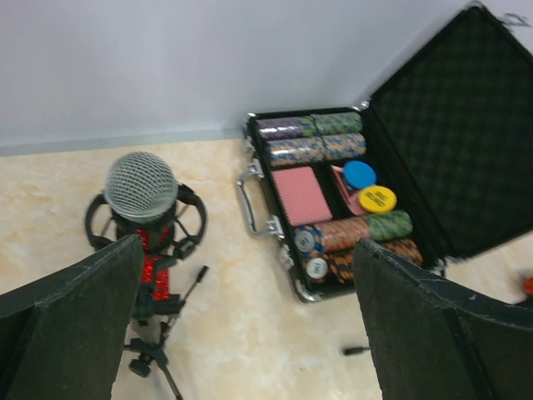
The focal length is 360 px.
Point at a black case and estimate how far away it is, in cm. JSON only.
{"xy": [477, 132], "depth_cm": 47.5}
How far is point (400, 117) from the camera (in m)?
0.568
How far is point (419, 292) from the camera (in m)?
0.090
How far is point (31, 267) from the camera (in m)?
0.429
